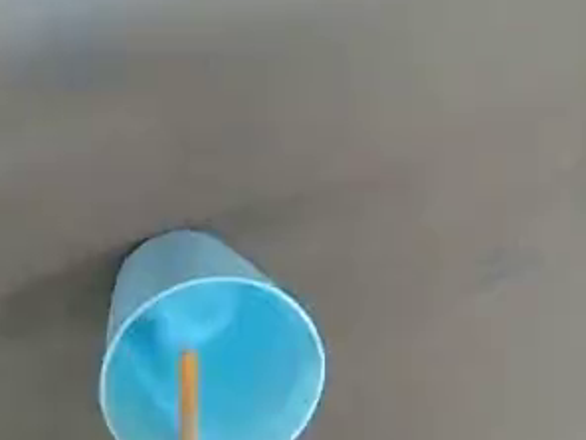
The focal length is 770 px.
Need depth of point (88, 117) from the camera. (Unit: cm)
around 29.6 centimetres
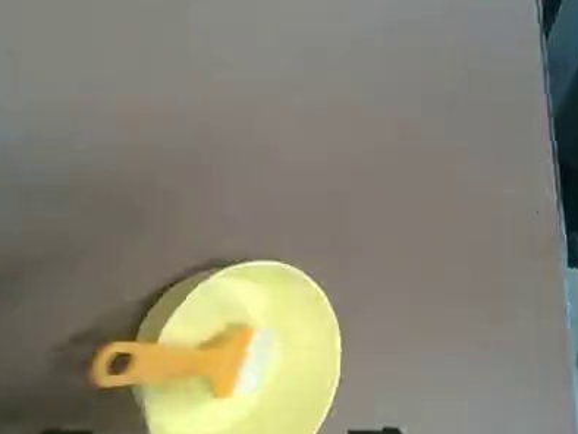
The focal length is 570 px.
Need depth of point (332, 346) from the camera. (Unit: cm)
around 31.5 centimetres
